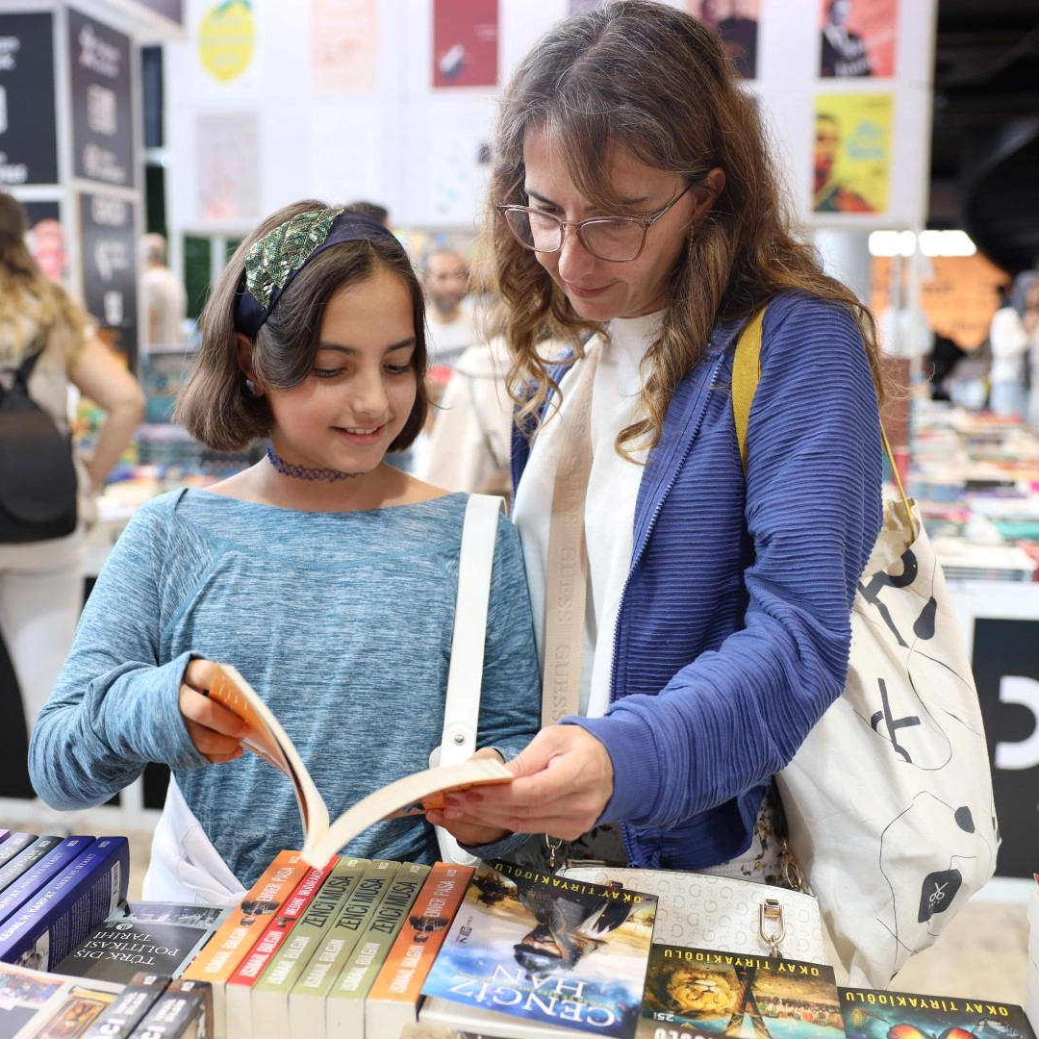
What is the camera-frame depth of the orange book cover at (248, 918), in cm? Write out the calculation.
Opposite edges: (298, 853), (201, 981)
Real size parallel to the image plane ≈ 12.2 cm
Apparent size = √((298 - 201)² + (981 - 853)²) = 161 px
Focal length ≈ 1180 px
Distance from the camera = focal length × real size / apparent size = 1180 × 12.2 / 161 = 89.4 cm
